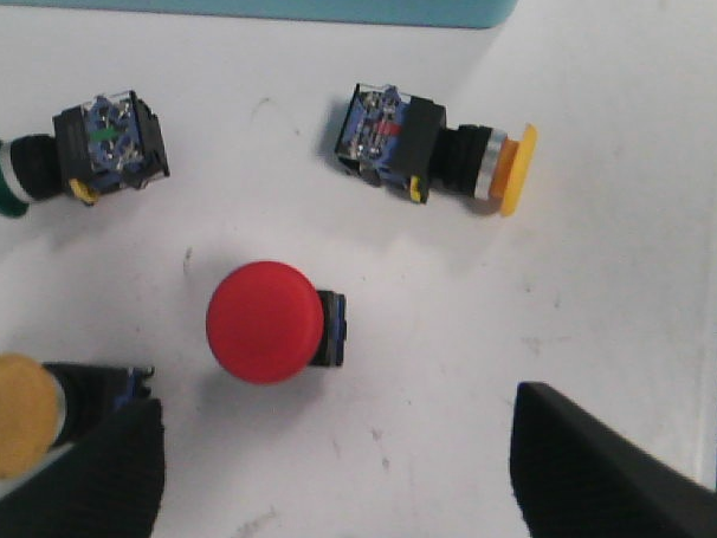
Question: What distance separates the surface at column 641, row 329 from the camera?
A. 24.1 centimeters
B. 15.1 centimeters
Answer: A. 24.1 centimeters

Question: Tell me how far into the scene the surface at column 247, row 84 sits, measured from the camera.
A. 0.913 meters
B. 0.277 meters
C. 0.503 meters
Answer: B. 0.277 meters

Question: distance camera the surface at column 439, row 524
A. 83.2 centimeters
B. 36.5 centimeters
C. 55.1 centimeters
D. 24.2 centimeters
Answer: D. 24.2 centimeters

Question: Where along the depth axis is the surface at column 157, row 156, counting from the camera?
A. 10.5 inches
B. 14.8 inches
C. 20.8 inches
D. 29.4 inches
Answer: A. 10.5 inches

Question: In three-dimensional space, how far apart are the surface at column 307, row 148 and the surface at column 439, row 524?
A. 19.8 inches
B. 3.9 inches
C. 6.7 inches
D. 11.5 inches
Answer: C. 6.7 inches

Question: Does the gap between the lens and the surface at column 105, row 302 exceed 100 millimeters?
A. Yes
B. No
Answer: A. Yes

